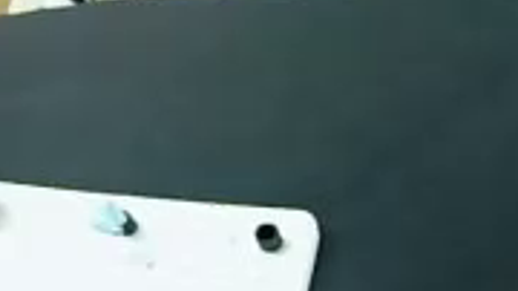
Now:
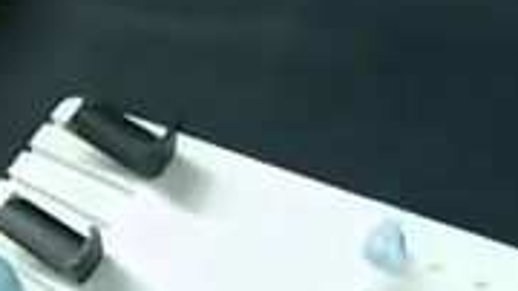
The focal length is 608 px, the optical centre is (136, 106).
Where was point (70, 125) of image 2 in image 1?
out of view
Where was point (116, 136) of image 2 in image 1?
out of view
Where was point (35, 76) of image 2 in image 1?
out of view
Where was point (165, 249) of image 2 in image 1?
out of view
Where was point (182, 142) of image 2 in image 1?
out of view
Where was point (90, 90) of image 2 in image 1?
out of view
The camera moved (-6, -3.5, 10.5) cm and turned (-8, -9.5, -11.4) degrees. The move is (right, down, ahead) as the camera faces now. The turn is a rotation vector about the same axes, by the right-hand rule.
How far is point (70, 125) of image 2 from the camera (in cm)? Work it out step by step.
Same point in image 1: out of view, so can't triangulate
Depth by eye ≈ 30.0 cm
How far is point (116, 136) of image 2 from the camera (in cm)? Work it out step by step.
Same point in image 1: out of view, so can't triangulate
Depth by eye ≈ 28.4 cm
